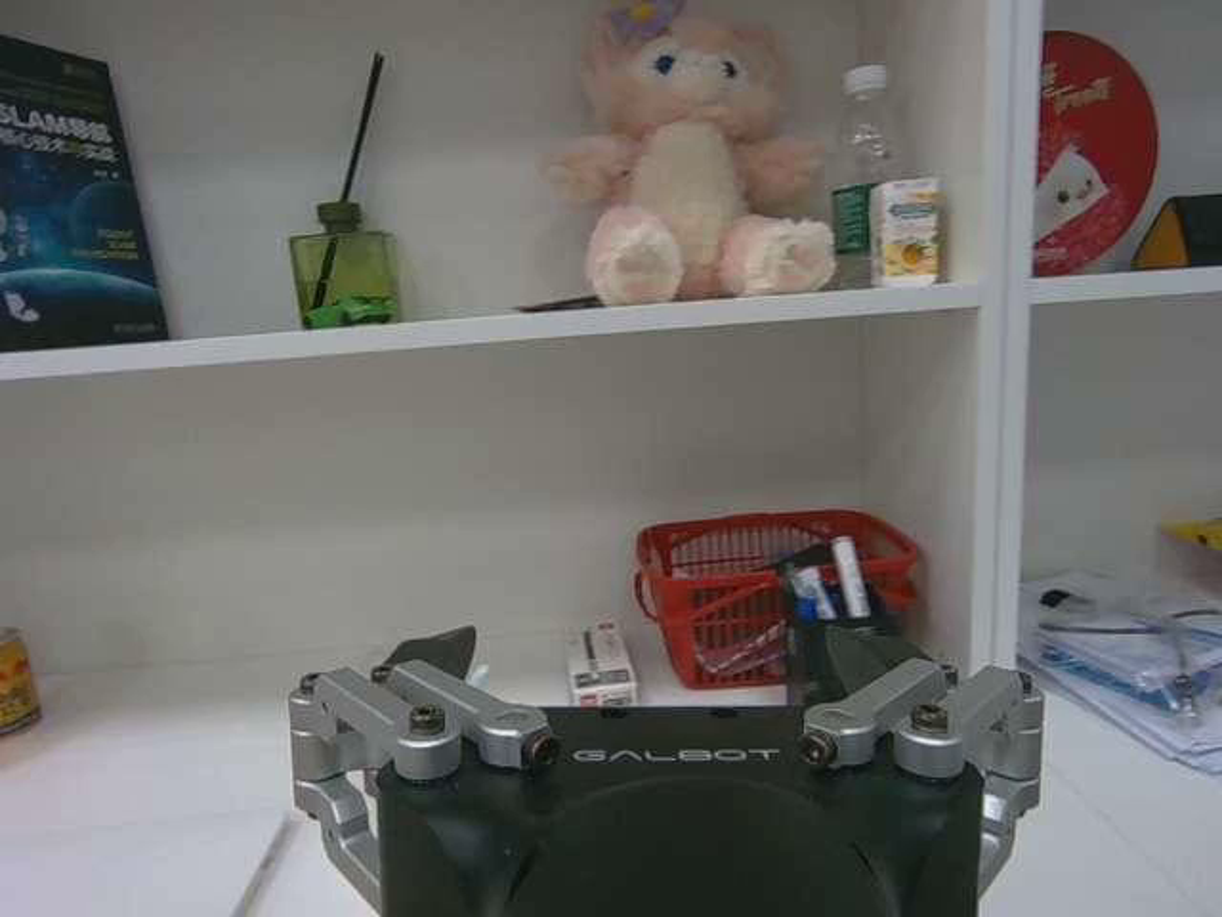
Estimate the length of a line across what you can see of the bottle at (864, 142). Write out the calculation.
Physical span ≈ 14.7 cm
Endpoints: (861, 68), (870, 249)
Apparent span = sqrt((870 - 861)^2 + (249 - 68)^2) = 181 px
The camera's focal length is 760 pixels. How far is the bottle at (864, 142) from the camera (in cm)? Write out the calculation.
Depth = focal length * physical span / apparent span = 760 * 14.7 / 181 = 61.7 cm
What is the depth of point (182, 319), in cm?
74.0
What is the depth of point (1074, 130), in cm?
67.9
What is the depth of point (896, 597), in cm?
64.8
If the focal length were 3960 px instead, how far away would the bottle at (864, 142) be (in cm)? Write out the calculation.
Depth = focal length * physical span / apparent span = 3960 * 14.7 / 181 = 321.6 cm
